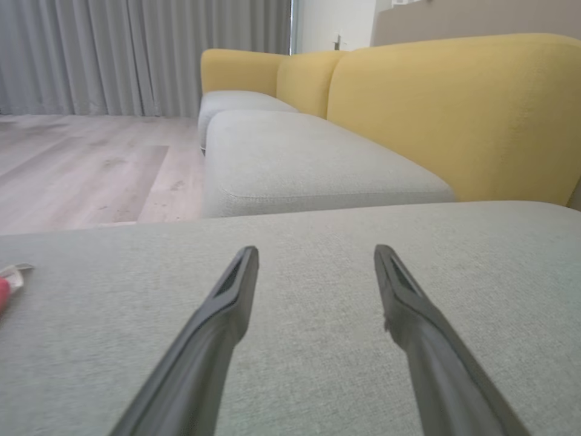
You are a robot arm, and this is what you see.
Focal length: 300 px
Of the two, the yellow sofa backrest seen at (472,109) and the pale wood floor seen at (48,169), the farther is the pale wood floor.
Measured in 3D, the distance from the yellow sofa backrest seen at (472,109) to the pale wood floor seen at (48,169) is 1.92m.
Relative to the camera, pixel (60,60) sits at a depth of 2.90m.
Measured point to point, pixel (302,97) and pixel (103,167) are 1.22m apart.
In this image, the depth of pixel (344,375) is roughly 0.17m.
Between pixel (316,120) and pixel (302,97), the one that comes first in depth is pixel (316,120).
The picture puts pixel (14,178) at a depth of 1.47m.
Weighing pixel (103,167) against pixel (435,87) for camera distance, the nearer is pixel (435,87).
